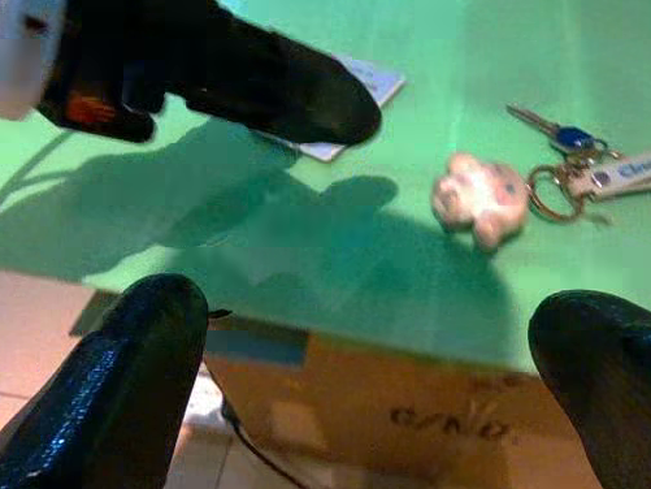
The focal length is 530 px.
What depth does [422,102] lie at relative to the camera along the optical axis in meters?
0.269

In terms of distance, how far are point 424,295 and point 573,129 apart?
11.6 cm

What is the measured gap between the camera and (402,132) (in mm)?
257

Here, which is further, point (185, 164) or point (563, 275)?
point (185, 164)

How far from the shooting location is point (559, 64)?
28.4 centimetres

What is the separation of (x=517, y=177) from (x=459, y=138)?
5.1cm

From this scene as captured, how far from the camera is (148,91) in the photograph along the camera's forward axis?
0.515ft

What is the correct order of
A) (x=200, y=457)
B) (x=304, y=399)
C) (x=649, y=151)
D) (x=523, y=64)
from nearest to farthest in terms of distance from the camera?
(x=649, y=151) < (x=523, y=64) < (x=304, y=399) < (x=200, y=457)

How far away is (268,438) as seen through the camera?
66.2cm

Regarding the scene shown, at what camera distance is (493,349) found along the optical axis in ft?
0.614

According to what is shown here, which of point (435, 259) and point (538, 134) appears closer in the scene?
point (435, 259)

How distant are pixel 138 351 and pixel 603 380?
0.067m

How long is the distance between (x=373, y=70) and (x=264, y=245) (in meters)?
0.126

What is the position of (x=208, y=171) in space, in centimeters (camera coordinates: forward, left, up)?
(24.4, 5.4, 3.3)

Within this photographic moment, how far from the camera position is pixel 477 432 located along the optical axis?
0.457 m

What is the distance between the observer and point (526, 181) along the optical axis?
0.227 meters

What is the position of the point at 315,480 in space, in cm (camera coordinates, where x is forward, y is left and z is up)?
(69.7, 1.4, -31.9)
